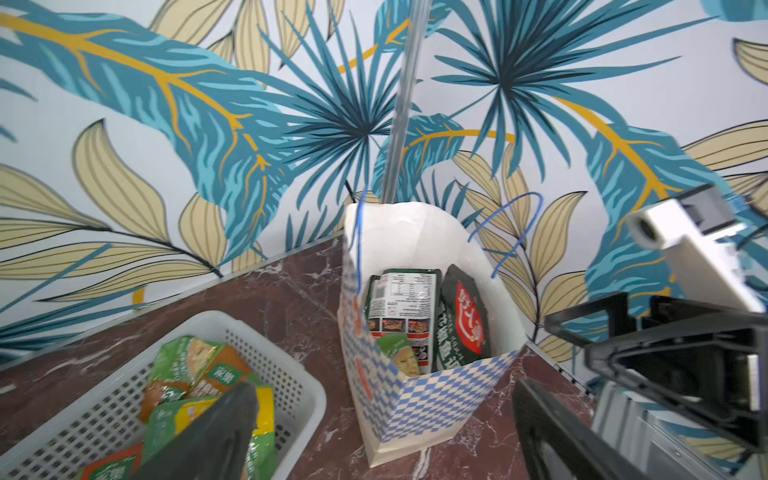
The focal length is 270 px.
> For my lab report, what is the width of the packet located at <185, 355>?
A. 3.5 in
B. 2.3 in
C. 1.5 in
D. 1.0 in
B
